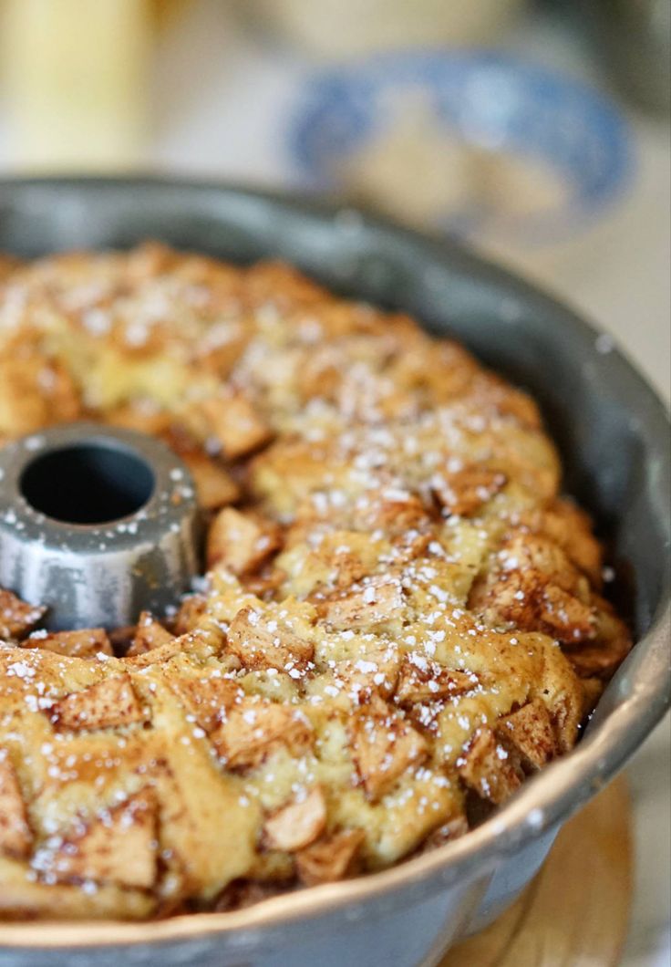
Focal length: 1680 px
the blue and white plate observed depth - 64.7 centimeters.
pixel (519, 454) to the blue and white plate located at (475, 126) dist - 24.0 centimeters.
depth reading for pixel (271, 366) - 46.1 centimeters.
